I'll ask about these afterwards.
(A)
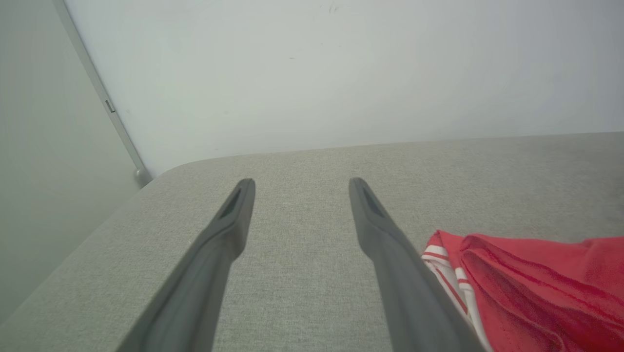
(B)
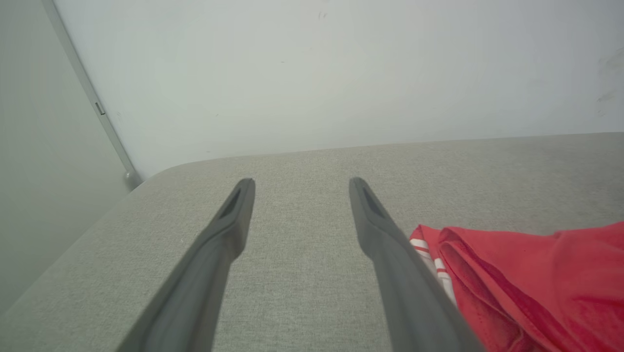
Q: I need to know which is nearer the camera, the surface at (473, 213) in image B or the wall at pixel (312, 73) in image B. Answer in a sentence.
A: Checking the surface at (473, 213) in image B against the wall at pixel (312, 73) in image B, the one with less depth is the surface at (473, 213) in image B.
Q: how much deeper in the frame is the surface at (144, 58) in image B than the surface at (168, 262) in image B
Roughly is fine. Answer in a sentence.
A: With the surface at (168, 262) in image B set to zero depth, the surface at (144, 58) in image B sits at 0.35 m.
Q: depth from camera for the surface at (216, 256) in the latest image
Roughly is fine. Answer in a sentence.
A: From the lens, the surface at (216, 256) in the latest image is about 0.07 m away.
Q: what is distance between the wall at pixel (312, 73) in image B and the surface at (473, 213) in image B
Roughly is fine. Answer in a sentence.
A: The wall at pixel (312, 73) in image B and the surface at (473, 213) in image B are 0.49 m apart.
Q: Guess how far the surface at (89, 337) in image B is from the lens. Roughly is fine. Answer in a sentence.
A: The surface at (89, 337) in image B lies at roughly 0.20 m from the camera.
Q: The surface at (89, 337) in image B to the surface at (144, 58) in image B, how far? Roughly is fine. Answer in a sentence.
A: The surface at (89, 337) in image B and the surface at (144, 58) in image B sit about 0.66 m from each other.
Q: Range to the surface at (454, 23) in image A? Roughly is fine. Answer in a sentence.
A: From where the picture was taken, the surface at (454, 23) in image A is about 0.52 m away.
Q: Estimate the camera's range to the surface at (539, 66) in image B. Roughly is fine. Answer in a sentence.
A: The z-distance from the camera to the surface at (539, 66) in image B is 0.57 m.
